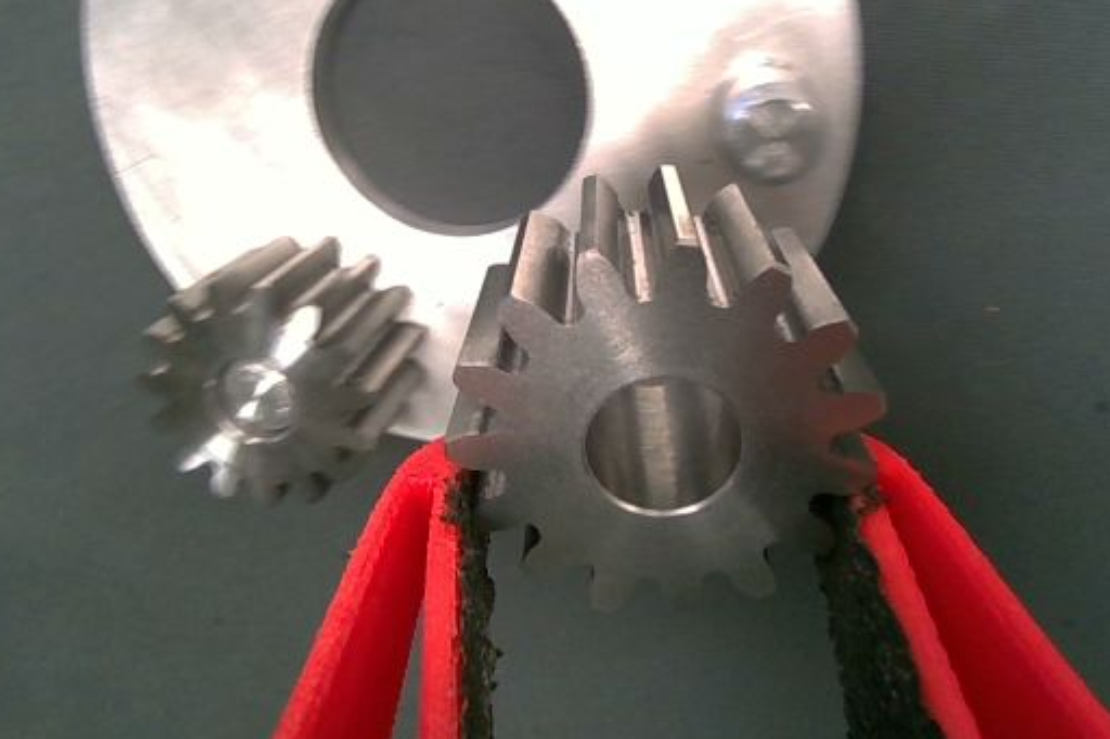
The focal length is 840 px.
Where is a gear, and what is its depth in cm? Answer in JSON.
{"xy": [631, 371], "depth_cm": 7.7}
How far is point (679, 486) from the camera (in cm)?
8.4
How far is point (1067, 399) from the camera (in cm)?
14.9
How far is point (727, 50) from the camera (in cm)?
13.4
